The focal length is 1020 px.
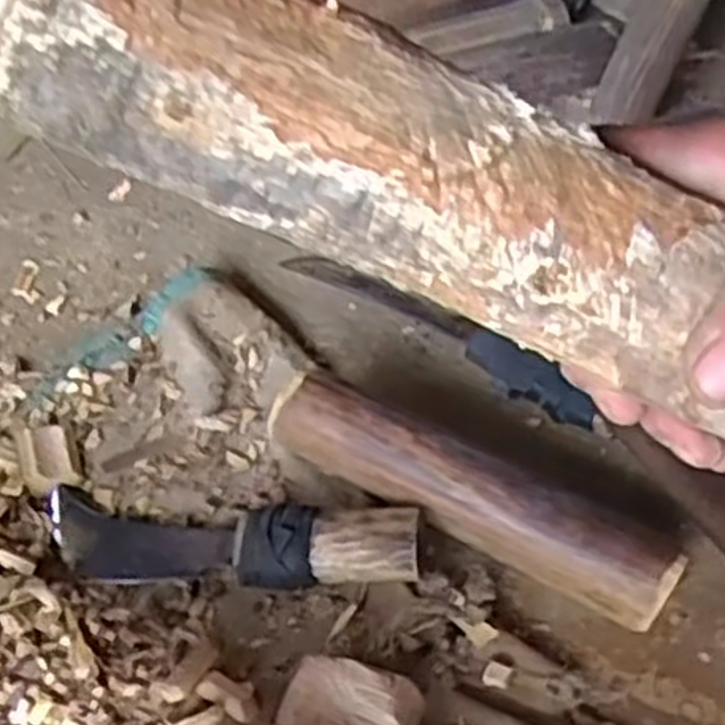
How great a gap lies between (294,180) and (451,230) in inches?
1.60

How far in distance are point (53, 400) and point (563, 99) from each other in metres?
0.537

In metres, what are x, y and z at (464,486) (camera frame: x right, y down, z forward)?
(0.061, 0.074, 0.603)

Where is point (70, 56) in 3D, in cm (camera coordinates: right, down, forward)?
(-6.3, -6.5, 22.8)

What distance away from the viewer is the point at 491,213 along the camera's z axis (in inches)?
10.05

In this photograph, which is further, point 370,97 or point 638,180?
point 638,180

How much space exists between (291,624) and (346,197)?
0.400 meters

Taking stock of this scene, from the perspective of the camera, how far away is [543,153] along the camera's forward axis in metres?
0.262

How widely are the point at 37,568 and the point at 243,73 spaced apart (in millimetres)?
462

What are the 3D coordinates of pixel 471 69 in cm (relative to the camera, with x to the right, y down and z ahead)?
(9.8, -26.0, 92.9)

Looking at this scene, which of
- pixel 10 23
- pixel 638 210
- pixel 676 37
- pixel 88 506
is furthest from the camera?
pixel 676 37

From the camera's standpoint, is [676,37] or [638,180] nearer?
[638,180]

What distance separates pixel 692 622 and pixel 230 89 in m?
0.489

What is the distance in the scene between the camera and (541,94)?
0.942 m

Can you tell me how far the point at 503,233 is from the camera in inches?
10.16

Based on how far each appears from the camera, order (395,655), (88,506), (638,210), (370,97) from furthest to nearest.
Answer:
(88,506), (395,655), (638,210), (370,97)

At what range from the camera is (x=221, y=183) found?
0.256 metres

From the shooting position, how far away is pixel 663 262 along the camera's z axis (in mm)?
268

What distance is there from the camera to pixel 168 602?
60.4cm

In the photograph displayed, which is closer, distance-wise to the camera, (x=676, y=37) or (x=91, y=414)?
(x=91, y=414)

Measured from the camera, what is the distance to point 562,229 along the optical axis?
0.260 m

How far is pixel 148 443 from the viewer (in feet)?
2.256

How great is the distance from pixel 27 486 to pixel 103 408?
0.080 m
